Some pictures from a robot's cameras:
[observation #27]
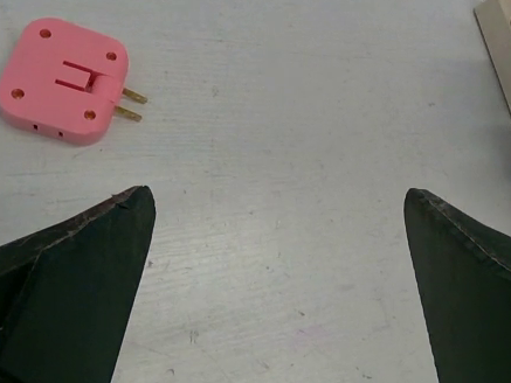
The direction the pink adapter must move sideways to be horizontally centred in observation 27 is right.
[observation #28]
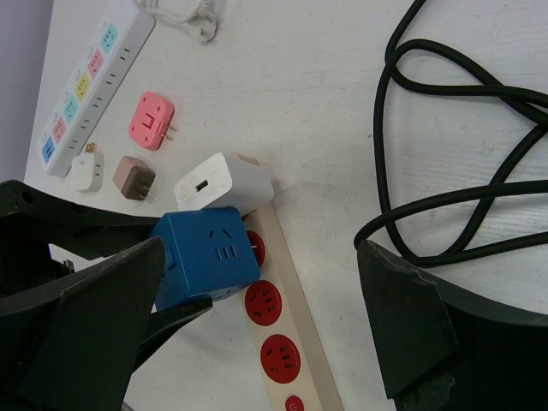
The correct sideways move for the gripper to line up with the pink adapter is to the left.
